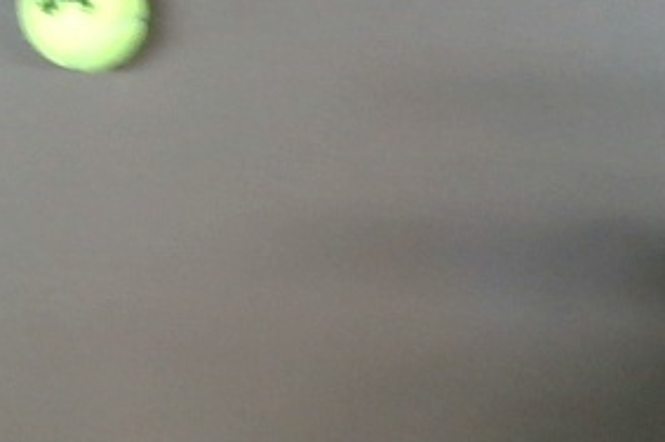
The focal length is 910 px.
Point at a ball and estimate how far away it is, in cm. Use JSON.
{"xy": [83, 3], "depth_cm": 49.9}
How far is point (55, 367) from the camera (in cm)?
60.5
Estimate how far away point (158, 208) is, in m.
0.582
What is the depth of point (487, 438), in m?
0.613
